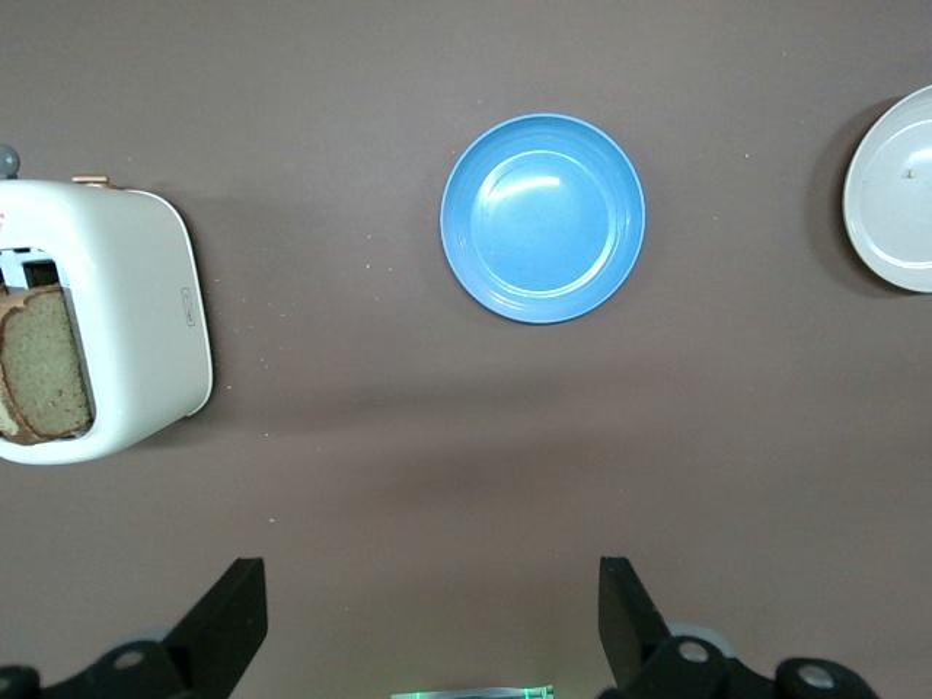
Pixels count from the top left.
As the crow flies, the blue plate @ [542, 210] to the toaster @ [114, 246] is 37.6 centimetres.
Width-wise, the blue plate comes in at 19.8 centimetres.
